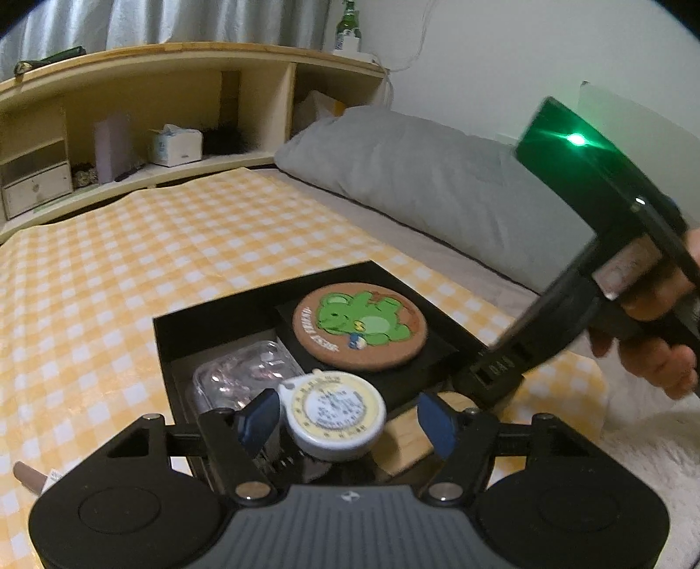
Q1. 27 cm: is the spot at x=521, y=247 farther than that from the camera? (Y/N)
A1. Y

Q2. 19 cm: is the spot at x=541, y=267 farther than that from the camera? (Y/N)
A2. Y

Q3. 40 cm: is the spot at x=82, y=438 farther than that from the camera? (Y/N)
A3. N

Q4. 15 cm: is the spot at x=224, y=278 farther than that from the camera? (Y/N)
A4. Y

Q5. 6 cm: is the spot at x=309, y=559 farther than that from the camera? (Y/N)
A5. N

